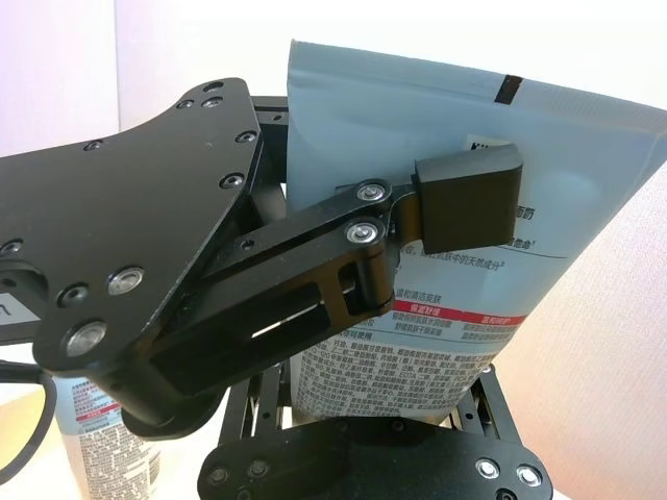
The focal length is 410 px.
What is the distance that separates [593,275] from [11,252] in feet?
0.984

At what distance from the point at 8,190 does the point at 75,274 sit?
42 mm

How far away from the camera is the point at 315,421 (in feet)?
0.412

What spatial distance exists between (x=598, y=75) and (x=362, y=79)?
9.45 inches

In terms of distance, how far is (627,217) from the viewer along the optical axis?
0.813 feet

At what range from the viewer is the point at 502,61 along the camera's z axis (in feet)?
0.878

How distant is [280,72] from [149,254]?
36.6 cm

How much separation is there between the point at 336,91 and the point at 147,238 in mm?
40

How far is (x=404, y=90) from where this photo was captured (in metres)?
0.068

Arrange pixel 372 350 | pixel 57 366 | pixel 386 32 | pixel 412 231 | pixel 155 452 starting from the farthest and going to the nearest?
pixel 386 32, pixel 155 452, pixel 372 350, pixel 412 231, pixel 57 366

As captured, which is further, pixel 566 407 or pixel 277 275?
pixel 566 407

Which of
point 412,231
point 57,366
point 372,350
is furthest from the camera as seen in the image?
point 372,350

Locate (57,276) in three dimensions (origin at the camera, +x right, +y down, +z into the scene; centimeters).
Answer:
(-4.5, 0.4, 6.6)

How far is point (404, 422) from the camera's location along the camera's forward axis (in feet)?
0.385

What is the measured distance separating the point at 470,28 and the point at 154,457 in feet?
1.199

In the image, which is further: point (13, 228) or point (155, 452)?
point (155, 452)

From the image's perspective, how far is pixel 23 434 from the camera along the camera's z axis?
0.303m

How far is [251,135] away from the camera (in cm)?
9.0

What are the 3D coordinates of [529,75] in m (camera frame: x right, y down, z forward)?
(0.125, -0.112, 0.261)

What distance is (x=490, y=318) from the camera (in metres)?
0.093

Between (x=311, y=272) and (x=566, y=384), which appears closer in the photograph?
(x=311, y=272)

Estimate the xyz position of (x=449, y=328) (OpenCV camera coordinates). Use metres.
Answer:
(0.027, 0.018, 0.095)

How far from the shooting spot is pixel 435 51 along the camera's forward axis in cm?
29.3
